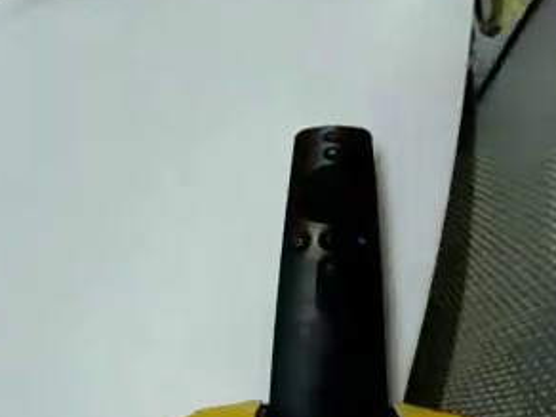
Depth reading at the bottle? Not visible.
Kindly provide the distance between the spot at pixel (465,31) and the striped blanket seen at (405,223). Striped blanket not found.
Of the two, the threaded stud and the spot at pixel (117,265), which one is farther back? Not in view.
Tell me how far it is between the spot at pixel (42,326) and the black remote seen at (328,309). 5.2 inches.
